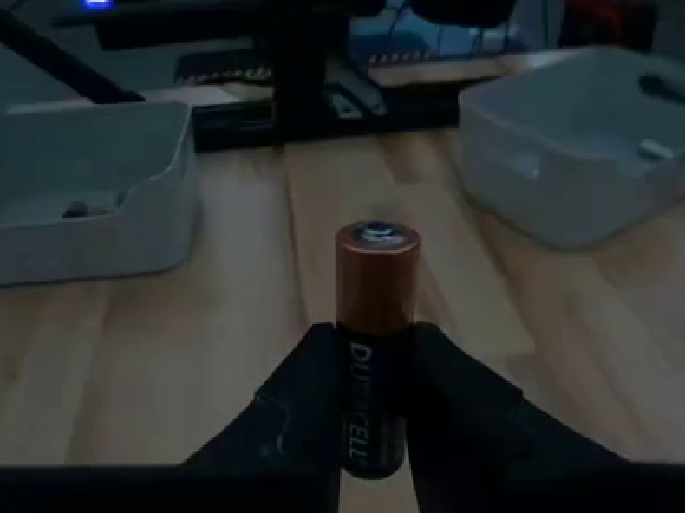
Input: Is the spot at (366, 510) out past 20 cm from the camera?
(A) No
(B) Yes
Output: (B) Yes
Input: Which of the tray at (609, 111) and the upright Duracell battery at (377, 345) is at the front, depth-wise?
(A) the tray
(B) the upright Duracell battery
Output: (B) the upright Duracell battery
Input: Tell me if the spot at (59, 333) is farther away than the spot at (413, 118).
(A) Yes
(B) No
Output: (B) No
